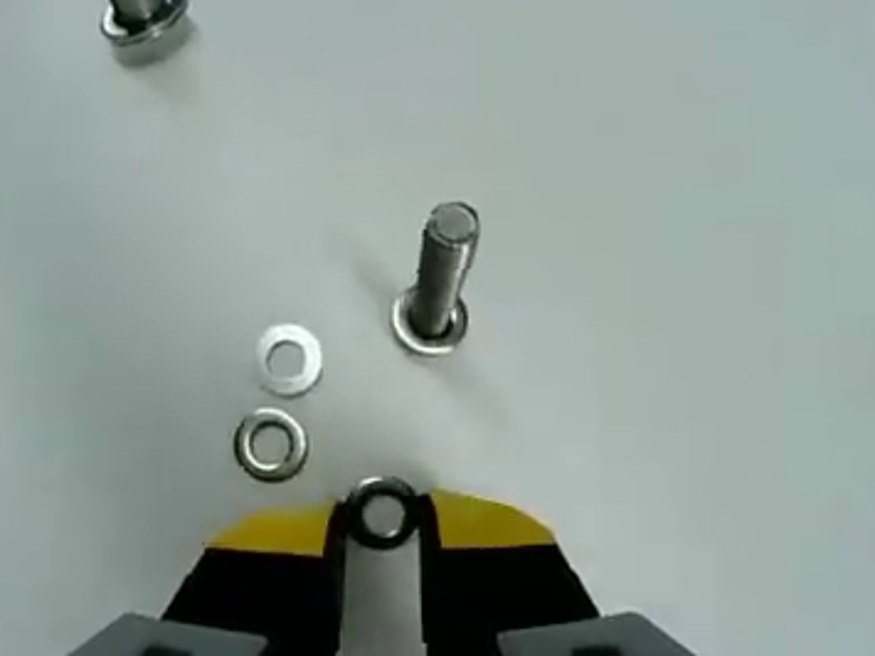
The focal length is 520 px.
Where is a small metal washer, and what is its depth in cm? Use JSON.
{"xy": [383, 514], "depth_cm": 12.3}
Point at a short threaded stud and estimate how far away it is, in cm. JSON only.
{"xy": [439, 277], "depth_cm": 10.2}
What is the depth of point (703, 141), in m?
0.166
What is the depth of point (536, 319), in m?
0.142
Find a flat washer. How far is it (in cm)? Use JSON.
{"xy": [292, 358], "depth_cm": 14.0}
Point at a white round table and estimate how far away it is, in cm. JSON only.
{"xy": [718, 97], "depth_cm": 17.5}
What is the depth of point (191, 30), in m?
0.194
